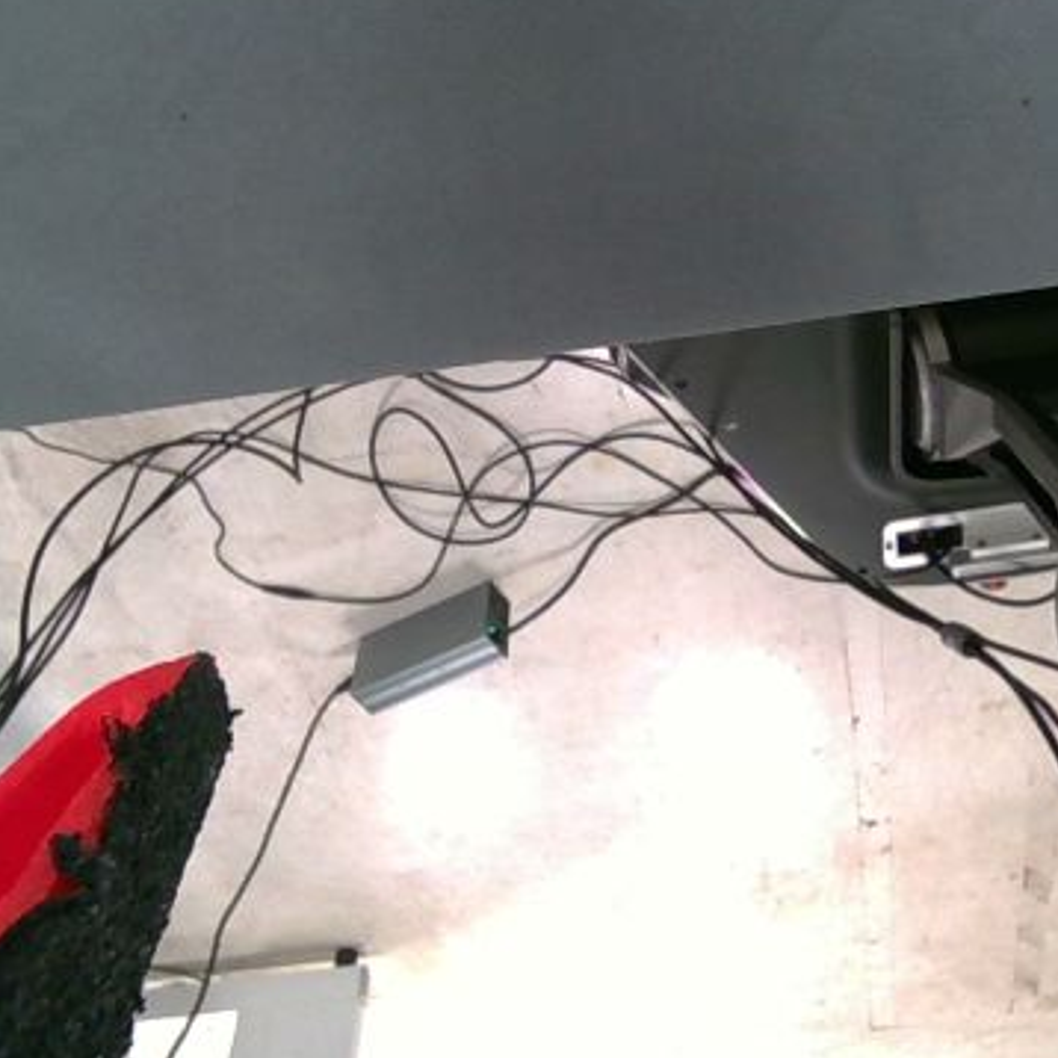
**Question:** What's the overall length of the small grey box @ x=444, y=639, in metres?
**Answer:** I make the small grey box @ x=444, y=639 about 0.21 metres.

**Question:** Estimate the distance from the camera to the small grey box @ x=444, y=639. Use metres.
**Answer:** Estimated at 1.39 metres.

